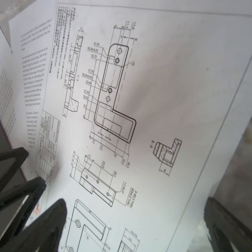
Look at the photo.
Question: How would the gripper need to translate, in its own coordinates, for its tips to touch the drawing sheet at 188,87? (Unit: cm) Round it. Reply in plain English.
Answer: About 4 centimeters right, 7 centimeters up and 4 centimeters forward.

